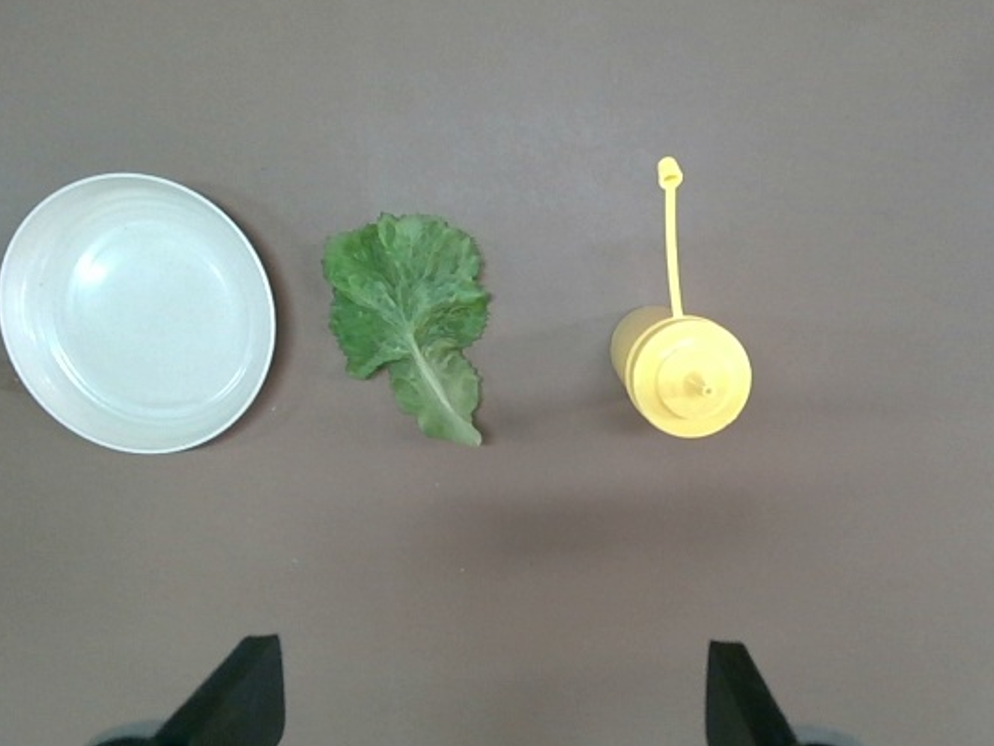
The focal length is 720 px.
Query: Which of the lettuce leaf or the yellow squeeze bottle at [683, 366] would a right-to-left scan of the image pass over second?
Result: the lettuce leaf
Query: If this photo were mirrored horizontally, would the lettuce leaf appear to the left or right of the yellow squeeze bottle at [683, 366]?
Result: right
